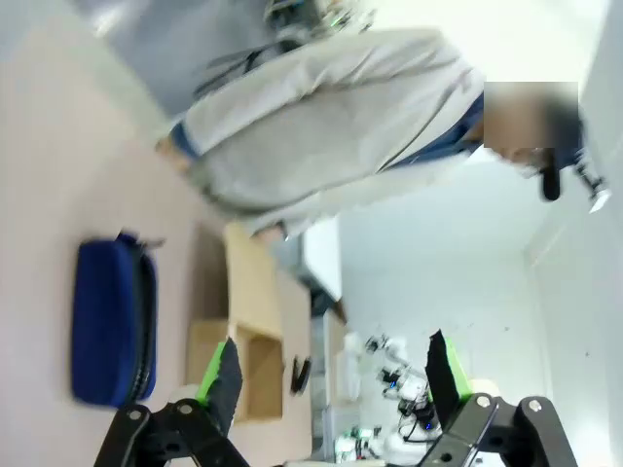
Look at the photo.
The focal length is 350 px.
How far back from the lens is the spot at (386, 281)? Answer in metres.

approx. 3.49 m

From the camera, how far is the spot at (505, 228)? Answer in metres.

approx. 2.76 m

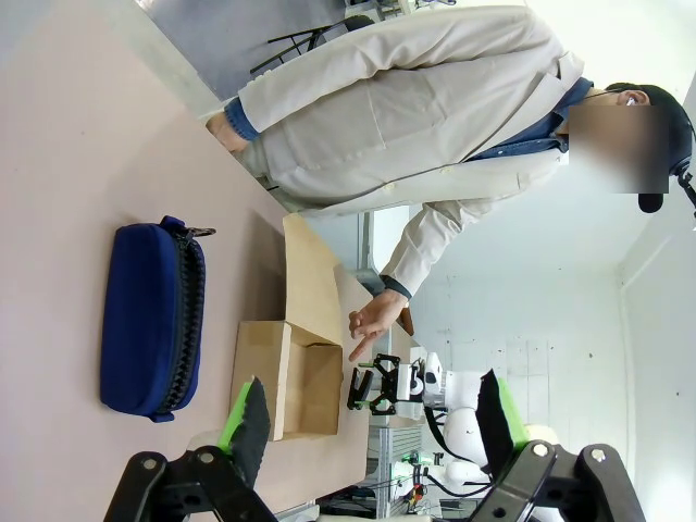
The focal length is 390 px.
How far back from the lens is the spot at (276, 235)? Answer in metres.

approx. 0.75 m

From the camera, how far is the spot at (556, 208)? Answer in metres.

approx. 2.33 m

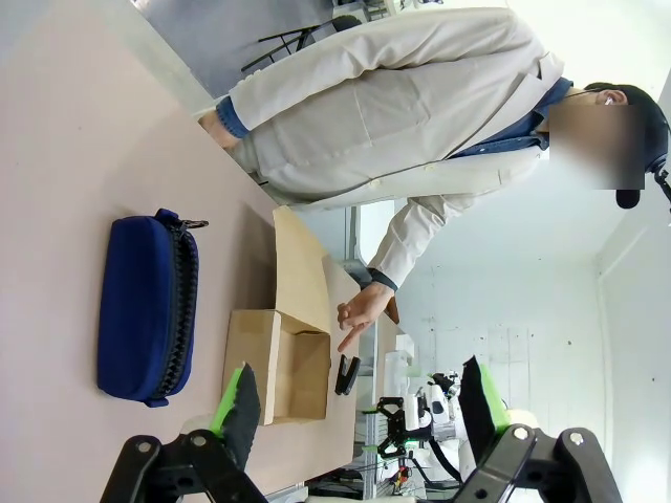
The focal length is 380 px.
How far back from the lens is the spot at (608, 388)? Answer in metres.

approx. 2.56 m

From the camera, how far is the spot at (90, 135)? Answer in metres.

approx. 0.37 m

